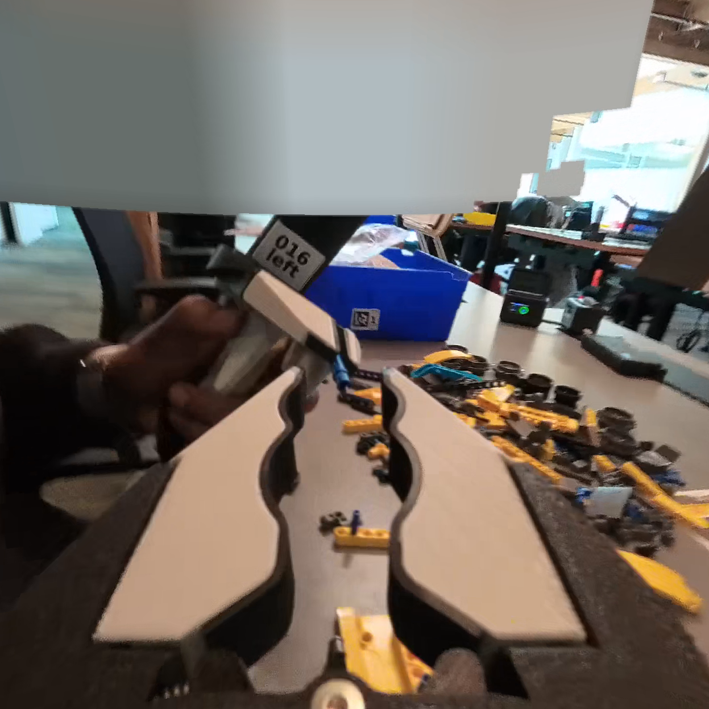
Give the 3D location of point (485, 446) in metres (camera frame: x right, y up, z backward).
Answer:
(0.029, -0.021, -0.099)

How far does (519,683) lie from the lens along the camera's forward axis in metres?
0.054

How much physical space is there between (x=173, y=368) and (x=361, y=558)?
0.520ft

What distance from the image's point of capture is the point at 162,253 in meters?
1.950

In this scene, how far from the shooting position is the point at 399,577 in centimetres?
6.8

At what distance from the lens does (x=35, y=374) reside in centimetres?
30.1

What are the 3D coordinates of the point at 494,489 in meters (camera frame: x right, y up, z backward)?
(0.027, -0.027, -0.086)

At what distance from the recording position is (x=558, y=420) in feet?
1.453

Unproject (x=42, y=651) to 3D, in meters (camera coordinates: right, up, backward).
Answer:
(-0.042, -0.040, -0.056)

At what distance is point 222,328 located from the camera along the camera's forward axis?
258 mm

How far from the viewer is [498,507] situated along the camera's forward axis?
8.2 centimetres

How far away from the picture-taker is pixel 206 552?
7.1 centimetres

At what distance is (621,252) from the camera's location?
237.6 centimetres
